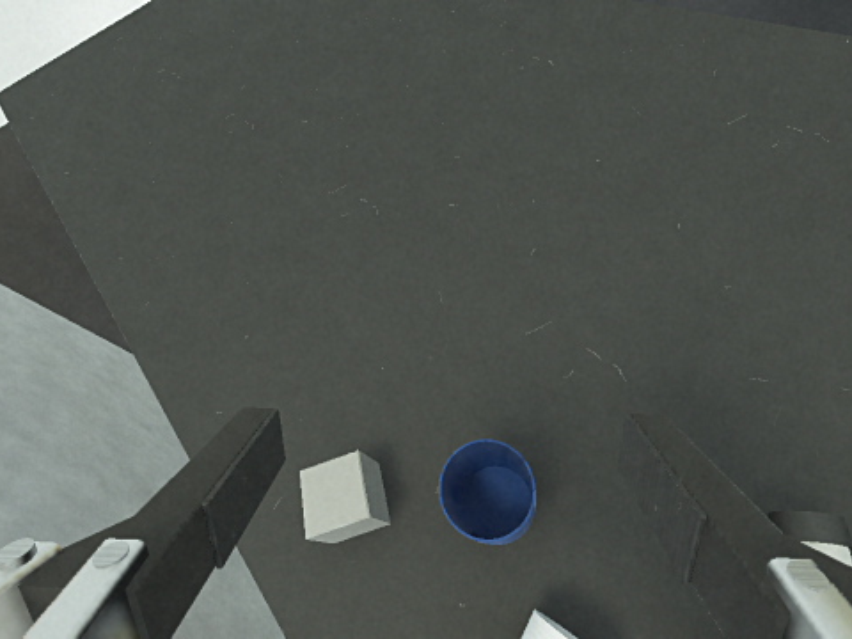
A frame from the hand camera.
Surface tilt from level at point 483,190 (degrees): 0
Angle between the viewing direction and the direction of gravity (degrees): 34
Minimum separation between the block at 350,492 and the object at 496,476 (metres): 0.047
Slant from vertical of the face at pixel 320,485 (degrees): 90
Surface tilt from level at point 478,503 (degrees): 0
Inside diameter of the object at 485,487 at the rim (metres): 0.049
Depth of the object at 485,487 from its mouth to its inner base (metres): 0.056
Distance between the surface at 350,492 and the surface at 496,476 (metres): 0.095
